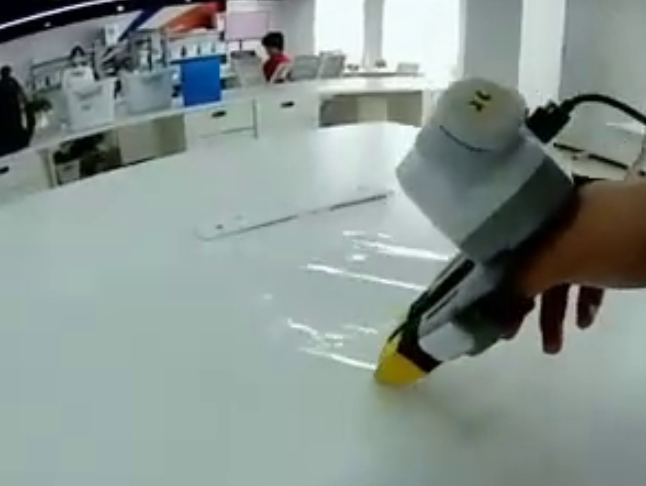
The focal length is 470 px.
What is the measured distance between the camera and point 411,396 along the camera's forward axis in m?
0.298

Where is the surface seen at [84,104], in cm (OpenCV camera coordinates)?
(-117.3, -72.7, 202.3)

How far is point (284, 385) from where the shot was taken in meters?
0.317

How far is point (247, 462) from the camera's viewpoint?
0.827 ft

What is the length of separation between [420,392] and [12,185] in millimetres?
2234

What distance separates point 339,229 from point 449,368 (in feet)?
0.960

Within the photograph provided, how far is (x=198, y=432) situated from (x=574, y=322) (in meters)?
0.325

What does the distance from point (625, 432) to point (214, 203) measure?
24.56 inches

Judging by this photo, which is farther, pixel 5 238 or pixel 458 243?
pixel 5 238

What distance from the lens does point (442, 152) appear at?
0.204 meters

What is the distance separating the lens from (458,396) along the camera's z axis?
295mm

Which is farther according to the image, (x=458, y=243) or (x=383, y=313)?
(x=383, y=313)

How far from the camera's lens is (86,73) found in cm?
477.9

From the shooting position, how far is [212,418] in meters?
0.289

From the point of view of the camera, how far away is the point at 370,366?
0.332 m

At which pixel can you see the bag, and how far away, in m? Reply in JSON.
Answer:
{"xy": [335, 297], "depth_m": 0.430}

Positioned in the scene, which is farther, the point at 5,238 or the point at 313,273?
the point at 5,238

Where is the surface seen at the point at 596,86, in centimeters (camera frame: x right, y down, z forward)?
(273.5, -179.7, 413.3)
